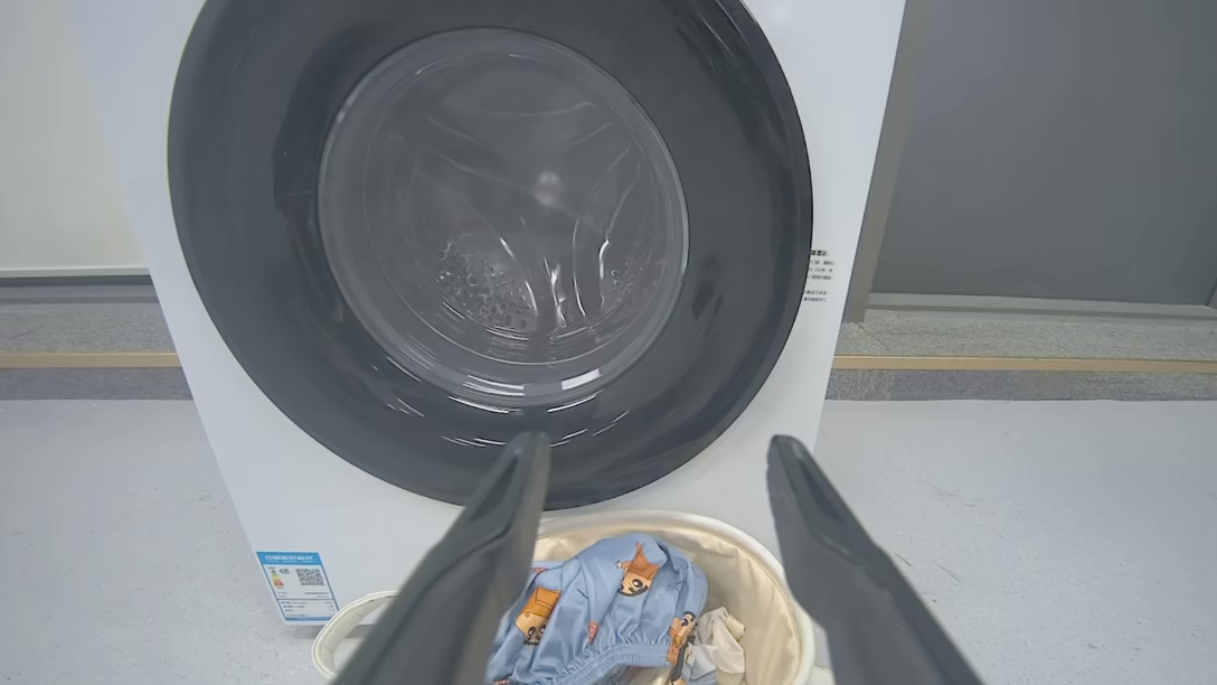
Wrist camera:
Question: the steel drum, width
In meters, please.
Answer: 0.313

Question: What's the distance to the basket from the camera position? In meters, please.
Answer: 0.489

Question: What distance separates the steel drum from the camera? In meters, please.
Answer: 0.506

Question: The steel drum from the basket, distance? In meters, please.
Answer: 0.430

